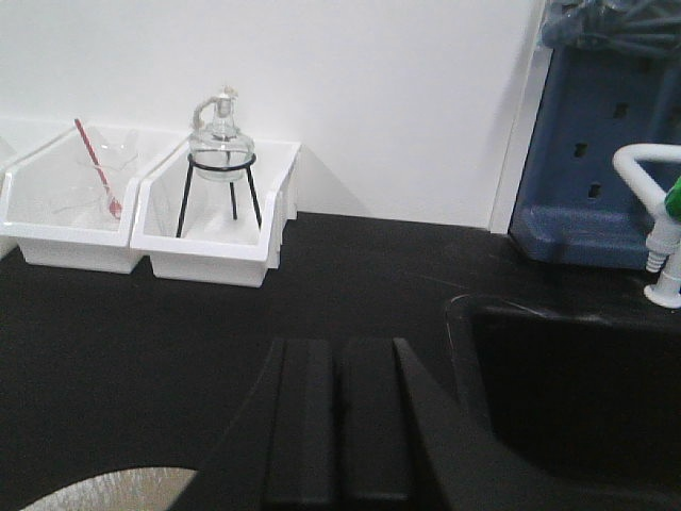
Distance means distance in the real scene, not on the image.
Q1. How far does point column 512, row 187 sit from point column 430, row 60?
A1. 21.3 centimetres

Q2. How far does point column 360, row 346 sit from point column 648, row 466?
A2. 75.9 centimetres

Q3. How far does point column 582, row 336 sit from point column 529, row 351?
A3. 6.1 centimetres

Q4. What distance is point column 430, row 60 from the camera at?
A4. 68.8 centimetres

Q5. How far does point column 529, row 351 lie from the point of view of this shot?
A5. 62.7 centimetres

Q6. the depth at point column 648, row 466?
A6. 69.3 centimetres

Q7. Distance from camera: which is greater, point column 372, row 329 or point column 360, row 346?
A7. point column 372, row 329

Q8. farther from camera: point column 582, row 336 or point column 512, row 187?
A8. point column 512, row 187

